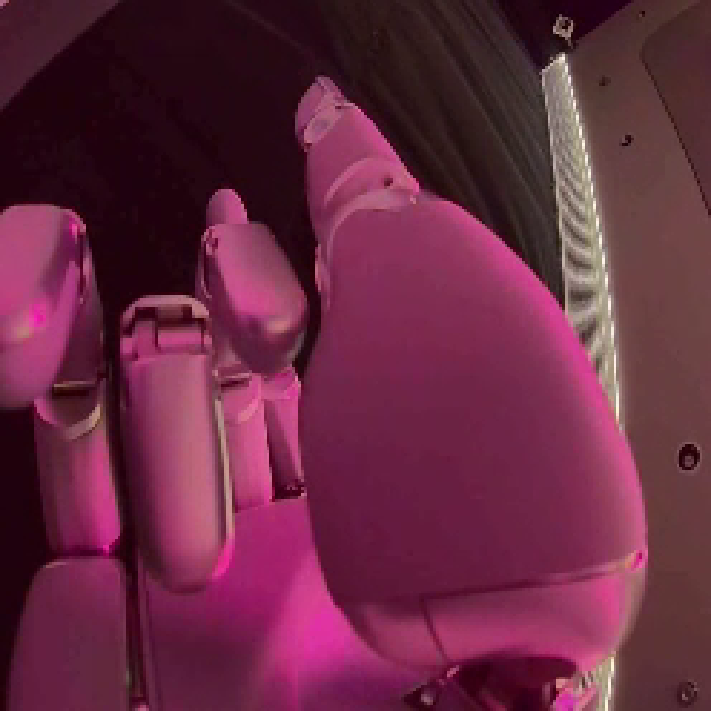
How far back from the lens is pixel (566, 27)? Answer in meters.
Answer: 2.35m
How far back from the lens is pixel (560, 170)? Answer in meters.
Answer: 2.06m
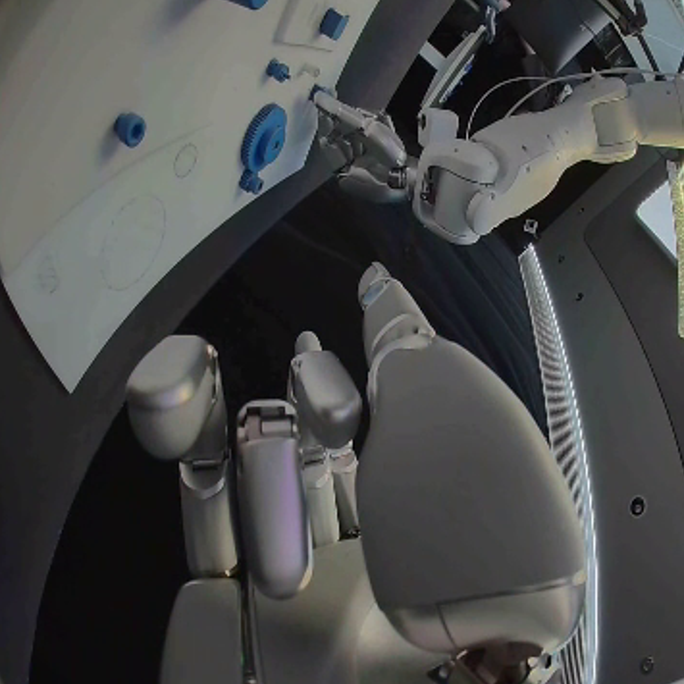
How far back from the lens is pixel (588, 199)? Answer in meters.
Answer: 1.83m
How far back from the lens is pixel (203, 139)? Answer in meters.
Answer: 0.18m
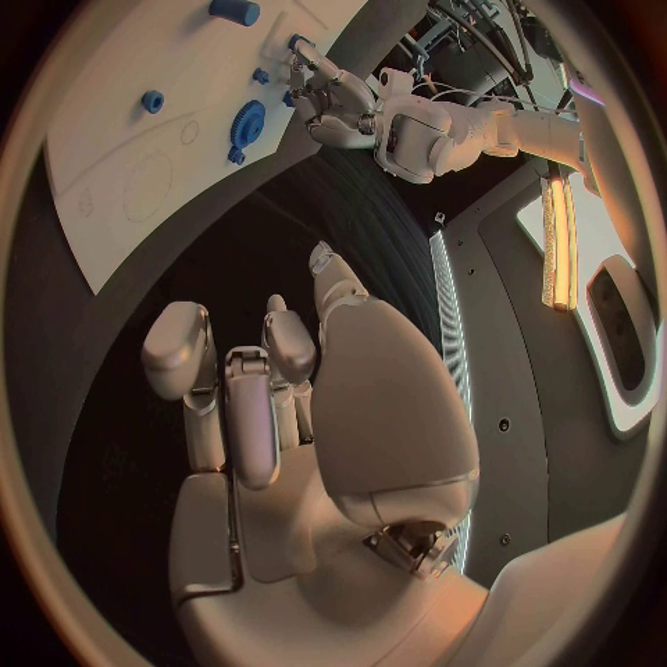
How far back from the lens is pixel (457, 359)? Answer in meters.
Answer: 1.46m
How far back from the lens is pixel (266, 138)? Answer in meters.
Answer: 0.26m
